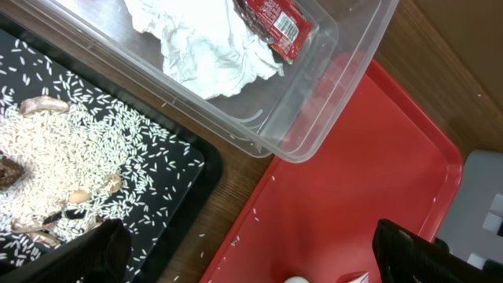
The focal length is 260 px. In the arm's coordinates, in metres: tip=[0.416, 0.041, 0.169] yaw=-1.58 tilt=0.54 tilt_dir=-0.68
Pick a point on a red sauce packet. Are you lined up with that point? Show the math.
Red sauce packet: at (278, 12)
Going straight down, the gripper lands at: (190, 167)
Gap right in the image: about 0.086 m
Gap up in the image: about 0.161 m
Image right, in the arm's axes = (cos(yaw), sin(yaw)) = (cos(-1.58), sin(-1.58)) = (-0.009, -1.000)
Image up, in the arm's axes = (-sin(yaw), cos(yaw)) = (1.000, -0.009)
Move = gap right * image right + gap up * image up = 0.086 * (-0.009, -1.000) + 0.161 * (1.000, -0.009) = (0.160, -0.087) m
Target = tip + move = (0.416, 0.041) + (0.160, -0.087) = (0.576, -0.046) m
Distance to move = sqrt(0.160^2 + (-0.087)^2) = 0.182 m
Lined up (within 0.02 m)? 0.182 >= 0.02, so no
